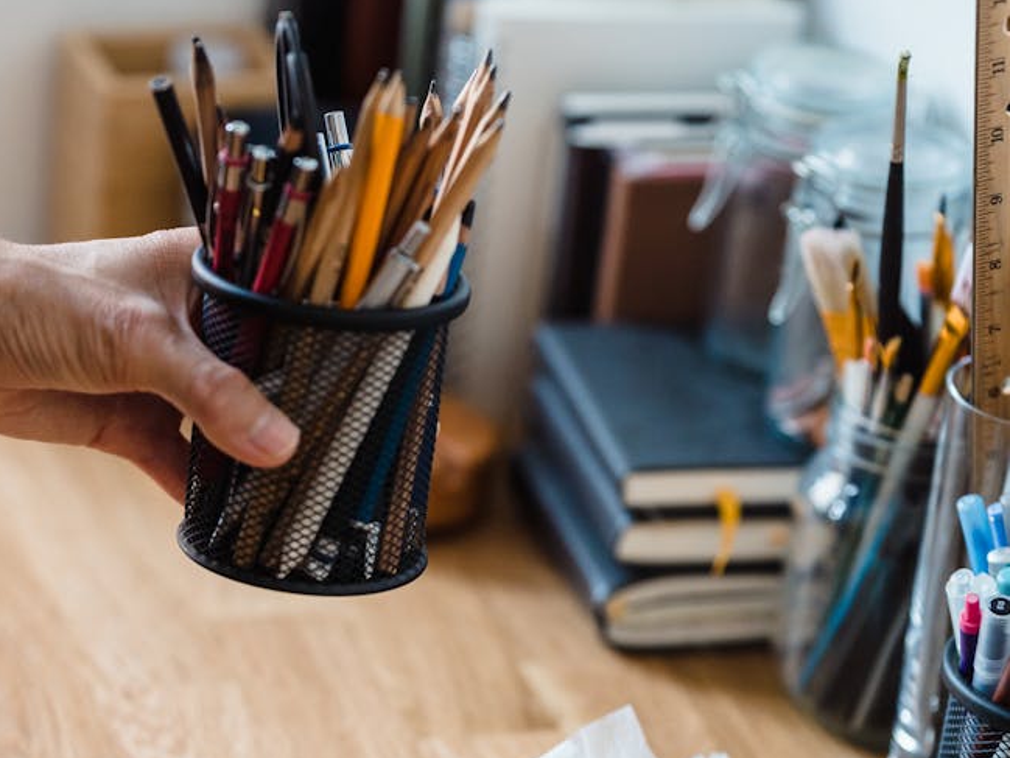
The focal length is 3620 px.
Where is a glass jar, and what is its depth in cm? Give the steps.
Location: (852, 575)
Edges: (841, 736), (866, 414)
Size in the image = √((866 − 841)² + (736 − 414)²) = 323 px
Actual size ≈ 13.1 cm
Depth = focal length × actual size ÷ size in the image = 3620 × 13.1 ÷ 323 = 146.8 cm
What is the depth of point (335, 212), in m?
1.136
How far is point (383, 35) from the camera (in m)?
1.746
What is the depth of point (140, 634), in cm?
150.5
